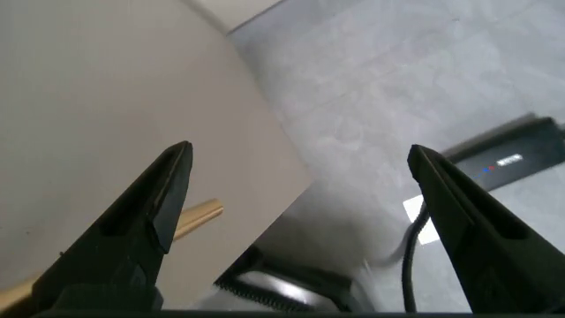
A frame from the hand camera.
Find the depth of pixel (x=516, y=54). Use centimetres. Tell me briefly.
The estimated depth of pixel (x=516, y=54) from the camera is 60.7 cm.

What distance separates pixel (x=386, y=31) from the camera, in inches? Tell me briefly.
The depth of pixel (x=386, y=31) is 26.1 in.

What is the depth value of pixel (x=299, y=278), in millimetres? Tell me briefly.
Seen from the camera, pixel (x=299, y=278) lies at a depth of 522 mm.

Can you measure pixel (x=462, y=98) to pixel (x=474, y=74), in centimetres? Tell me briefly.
Measured in 3D, the distance from pixel (x=462, y=98) to pixel (x=474, y=74) is 5.6 cm.

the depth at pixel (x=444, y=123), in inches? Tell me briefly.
The camera sees pixel (x=444, y=123) at a depth of 25.3 in.

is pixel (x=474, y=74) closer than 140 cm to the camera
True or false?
true

